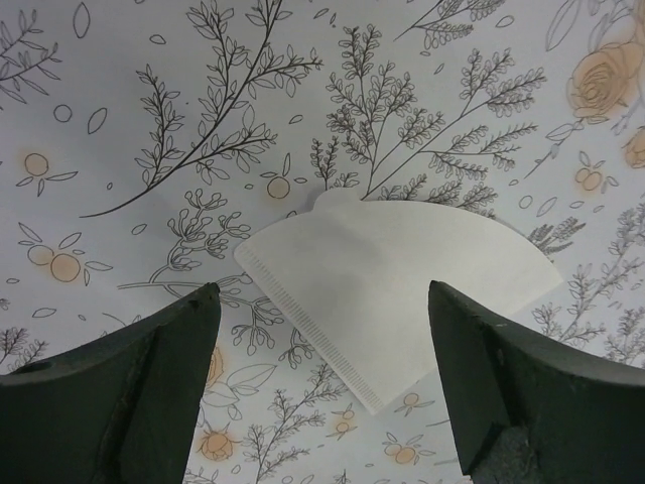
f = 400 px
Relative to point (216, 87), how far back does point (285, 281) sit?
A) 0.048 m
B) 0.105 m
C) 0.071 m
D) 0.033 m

D

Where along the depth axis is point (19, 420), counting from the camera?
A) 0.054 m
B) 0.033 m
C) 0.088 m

A

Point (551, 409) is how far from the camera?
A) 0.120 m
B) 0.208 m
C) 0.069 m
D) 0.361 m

C

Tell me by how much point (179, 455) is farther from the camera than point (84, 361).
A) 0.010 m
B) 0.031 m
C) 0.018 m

B

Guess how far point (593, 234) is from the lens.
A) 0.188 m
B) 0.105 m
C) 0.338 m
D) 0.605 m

A

